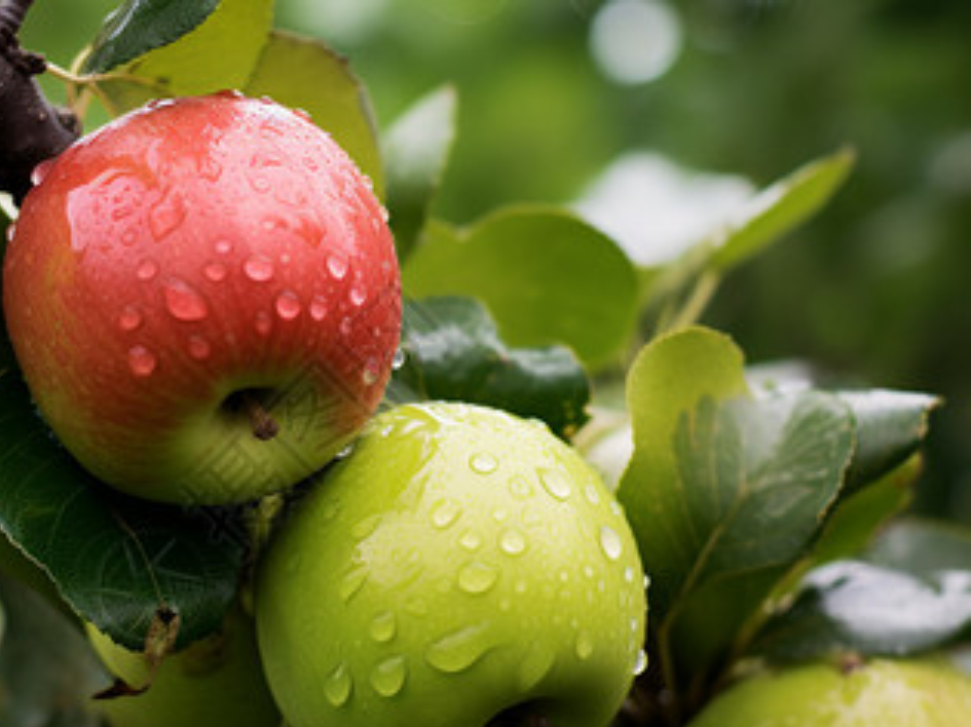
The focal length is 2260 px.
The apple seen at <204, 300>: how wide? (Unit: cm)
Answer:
7.2 centimeters
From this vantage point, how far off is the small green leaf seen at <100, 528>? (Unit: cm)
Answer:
41.4 centimeters
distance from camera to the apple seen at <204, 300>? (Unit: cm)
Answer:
39.2 centimeters
